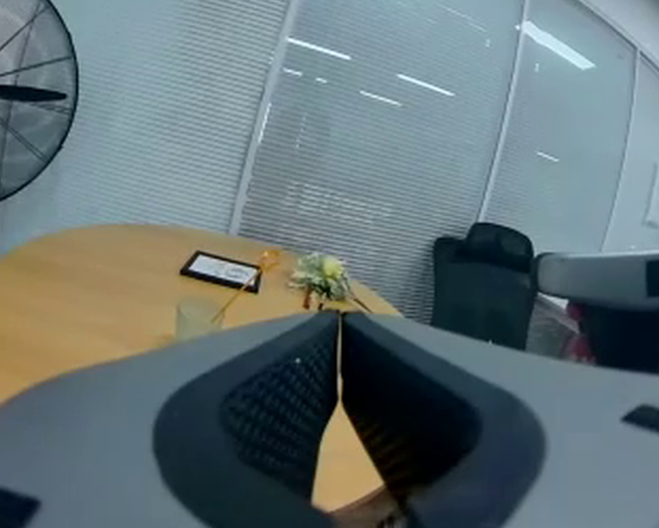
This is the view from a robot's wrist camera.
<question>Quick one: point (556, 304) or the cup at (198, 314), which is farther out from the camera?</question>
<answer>Point (556, 304)</answer>
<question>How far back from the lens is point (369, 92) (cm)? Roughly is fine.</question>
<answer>115 cm</answer>
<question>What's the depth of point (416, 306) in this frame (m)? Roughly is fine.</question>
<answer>1.56 m</answer>
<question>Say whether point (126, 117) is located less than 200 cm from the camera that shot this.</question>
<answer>Yep</answer>
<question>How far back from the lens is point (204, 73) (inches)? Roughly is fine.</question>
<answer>40 in</answer>
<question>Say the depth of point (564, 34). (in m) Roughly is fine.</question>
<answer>1.20 m</answer>
